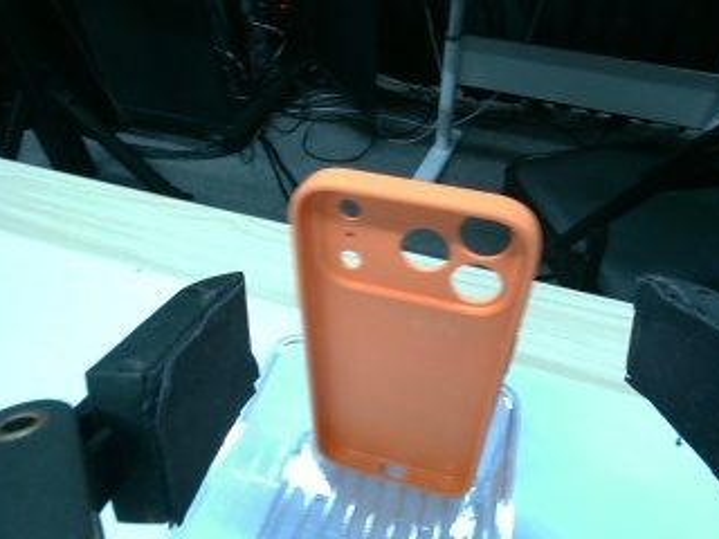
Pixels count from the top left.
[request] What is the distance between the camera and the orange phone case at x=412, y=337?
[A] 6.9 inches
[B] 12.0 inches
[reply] A
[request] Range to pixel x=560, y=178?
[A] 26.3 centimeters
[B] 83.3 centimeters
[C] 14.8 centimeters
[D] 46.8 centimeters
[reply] B
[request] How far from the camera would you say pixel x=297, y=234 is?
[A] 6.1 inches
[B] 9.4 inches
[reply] A
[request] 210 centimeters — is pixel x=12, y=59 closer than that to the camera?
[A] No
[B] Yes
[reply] B
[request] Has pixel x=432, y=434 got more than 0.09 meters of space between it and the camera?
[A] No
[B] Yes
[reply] B
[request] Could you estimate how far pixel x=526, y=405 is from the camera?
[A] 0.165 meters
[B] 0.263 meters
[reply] B
